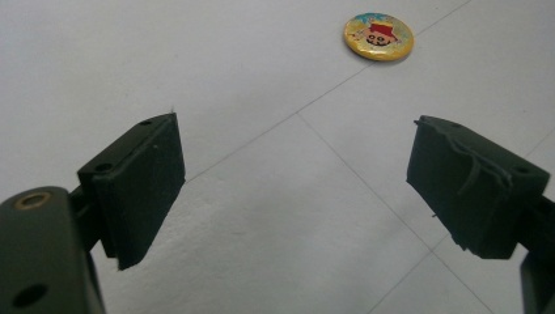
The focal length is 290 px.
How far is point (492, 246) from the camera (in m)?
0.063
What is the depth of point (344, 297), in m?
0.114
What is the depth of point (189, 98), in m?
0.160
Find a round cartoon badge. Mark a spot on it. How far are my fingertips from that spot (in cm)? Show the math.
Where the fingertips would meet: at (290, 144), depth ≈ 10.8 cm
Round cartoon badge: at (378, 35), depth ≈ 17.4 cm
Ahead = object depth - fingertip depth = 17.4 - 10.8 = 6.6 cm
Right of the fingertips ≈ 5.8 cm
Down from the fingertips ≈ -7.0 cm
Total distance = √(ahead² + right² + down²) = √(6.6² + 5.8² + (-7.0)²) = 11.2 cm
